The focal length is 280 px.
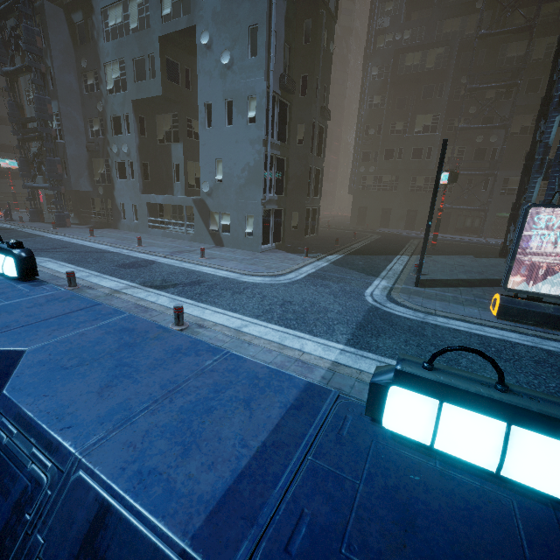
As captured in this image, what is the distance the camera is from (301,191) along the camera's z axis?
20.7m

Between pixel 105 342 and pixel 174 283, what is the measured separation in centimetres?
827

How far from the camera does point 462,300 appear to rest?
10023 millimetres

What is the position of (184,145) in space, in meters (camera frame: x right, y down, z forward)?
(-6.66, -9.34, 19.47)

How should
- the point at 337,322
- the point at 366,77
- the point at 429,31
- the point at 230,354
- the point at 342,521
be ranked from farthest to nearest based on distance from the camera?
1. the point at 366,77
2. the point at 429,31
3. the point at 337,322
4. the point at 230,354
5. the point at 342,521

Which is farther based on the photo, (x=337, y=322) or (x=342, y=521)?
(x=337, y=322)

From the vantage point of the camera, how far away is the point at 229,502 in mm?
1216

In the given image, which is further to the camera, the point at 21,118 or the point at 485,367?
the point at 21,118

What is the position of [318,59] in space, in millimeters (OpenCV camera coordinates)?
(2581, -14647, 18562)

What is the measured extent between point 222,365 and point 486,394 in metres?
1.67

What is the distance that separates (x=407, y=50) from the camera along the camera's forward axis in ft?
97.2

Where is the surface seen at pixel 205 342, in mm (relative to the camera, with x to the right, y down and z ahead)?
(-668, 559, 2502)

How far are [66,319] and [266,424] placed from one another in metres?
2.39

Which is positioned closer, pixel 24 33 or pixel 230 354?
pixel 230 354

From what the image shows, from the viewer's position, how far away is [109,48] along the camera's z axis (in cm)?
1862

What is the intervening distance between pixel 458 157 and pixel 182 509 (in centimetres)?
3868

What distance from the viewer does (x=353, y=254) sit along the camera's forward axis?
17844 millimetres

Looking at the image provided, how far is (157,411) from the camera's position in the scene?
1694 millimetres

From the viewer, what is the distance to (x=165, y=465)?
4.49ft

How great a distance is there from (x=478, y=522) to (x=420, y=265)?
36.2 feet

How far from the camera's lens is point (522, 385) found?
546cm

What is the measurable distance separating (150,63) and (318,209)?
48.5 ft

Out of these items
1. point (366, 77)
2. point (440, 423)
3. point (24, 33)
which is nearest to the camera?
point (440, 423)
